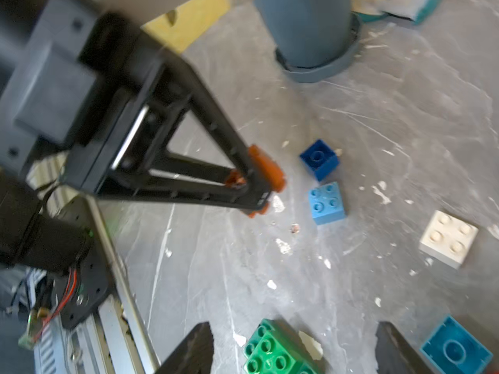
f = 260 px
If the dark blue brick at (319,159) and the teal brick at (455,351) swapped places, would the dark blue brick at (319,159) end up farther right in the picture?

yes

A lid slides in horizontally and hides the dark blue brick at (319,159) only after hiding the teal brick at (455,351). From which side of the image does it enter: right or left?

right

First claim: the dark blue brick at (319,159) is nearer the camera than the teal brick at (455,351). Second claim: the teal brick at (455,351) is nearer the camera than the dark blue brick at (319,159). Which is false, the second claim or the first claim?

the first claim

